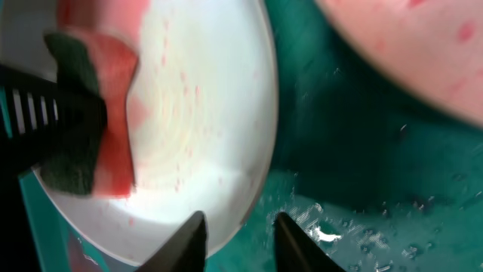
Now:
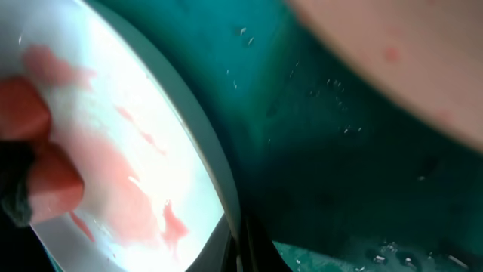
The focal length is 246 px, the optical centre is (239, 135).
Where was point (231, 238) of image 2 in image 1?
on the gripper
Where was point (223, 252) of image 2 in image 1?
on the gripper
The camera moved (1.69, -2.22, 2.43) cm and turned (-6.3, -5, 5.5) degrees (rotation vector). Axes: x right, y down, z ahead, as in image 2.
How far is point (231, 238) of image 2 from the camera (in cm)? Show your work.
In image 1: it moves with the camera, so can't triangulate
Estimated depth ≈ 7.1 cm
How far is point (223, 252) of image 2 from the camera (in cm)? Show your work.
In image 1: it moves with the camera, so can't triangulate
Estimated depth ≈ 6.3 cm
